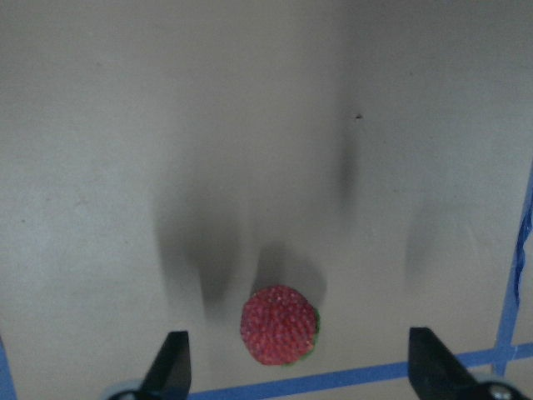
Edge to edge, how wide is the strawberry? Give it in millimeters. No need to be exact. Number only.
33
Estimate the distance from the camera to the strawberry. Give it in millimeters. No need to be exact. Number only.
158
